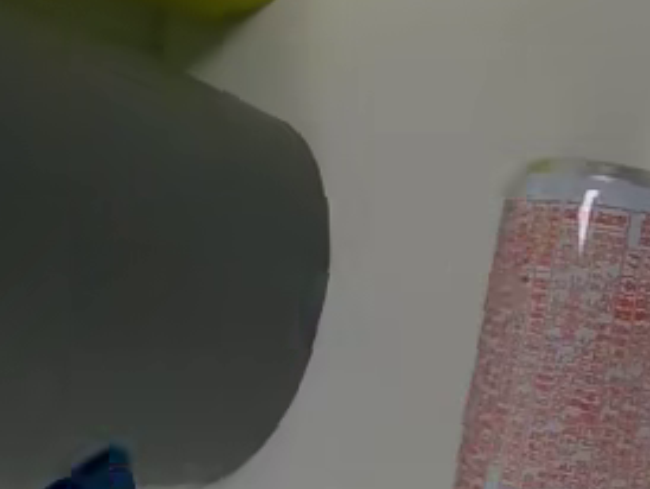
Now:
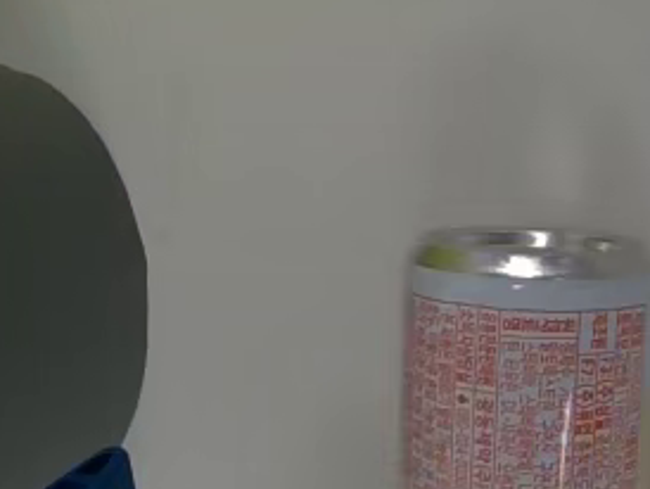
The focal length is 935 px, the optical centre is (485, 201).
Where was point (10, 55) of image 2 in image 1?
[266, 105]
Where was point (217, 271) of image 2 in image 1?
[382, 266]
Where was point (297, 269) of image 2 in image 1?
[443, 259]
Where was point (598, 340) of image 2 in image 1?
[646, 239]
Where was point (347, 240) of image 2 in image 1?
[486, 232]
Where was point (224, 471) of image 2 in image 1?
[356, 443]
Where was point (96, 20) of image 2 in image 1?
[331, 72]
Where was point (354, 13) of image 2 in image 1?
[519, 48]
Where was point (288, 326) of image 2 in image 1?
[428, 309]
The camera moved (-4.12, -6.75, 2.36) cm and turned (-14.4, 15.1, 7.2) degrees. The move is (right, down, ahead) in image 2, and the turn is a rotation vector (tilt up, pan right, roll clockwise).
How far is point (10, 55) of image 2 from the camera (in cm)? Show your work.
Match in image 1: (266, 105)
Lens distortion: small
Without the rotation = (266, 105) rotated by (14.4, -15.1, -7.2) degrees = (-71, -119)
Shift in y = -119 − 55 = -174 px
Pixels from centre = -119 − 201 = -320 px
Depth = (focal length × move down − pixels from centre × move ahead) ÷ shift = (935 × (-6.75) − (-320) × 2.36) ÷ (-174) = (-6311.25 − (-755.2)) ÷ (-174) = -5556.05 ÷ (-174) = 31.9 cm
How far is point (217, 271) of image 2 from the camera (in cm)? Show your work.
Match in image 1: (382, 266)
Lens distortion: small
Without the rotation = (382, 266) rotated by (14.4, -15.1, -7.2) degrees = (109, 55)
Shift in y = 55 − 271 = -216 px
Pixels from centre = 55 − 201 = -146 px
Depth = (focal length × move down − pixels from centre × move ahead) ÷ shift = (935 × (-6.75) − (-146) × 2.36) ÷ (-216) = (-6311.25 − (-344.56)) ÷ (-216) = -5966.69 ÷ (-216) = 27.6 cm
